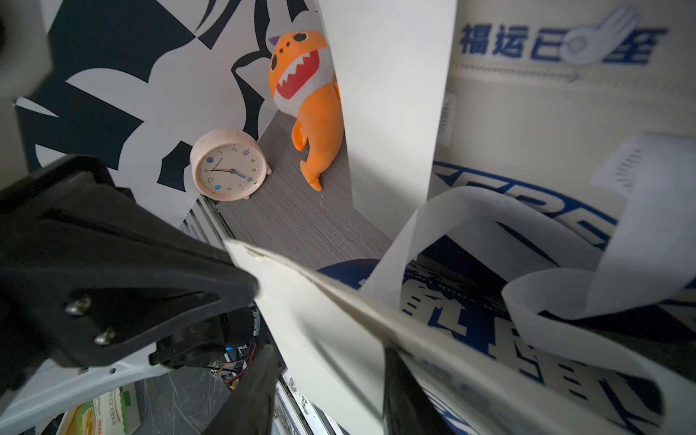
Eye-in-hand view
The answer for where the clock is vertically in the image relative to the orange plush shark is down.
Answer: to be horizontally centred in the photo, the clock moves right.
